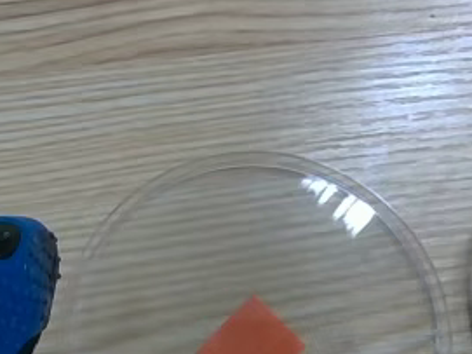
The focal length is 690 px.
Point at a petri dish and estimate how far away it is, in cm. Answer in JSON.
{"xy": [232, 227], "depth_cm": 17.5}
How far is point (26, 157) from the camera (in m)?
0.177
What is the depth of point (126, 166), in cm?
17.7
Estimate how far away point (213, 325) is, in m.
0.170
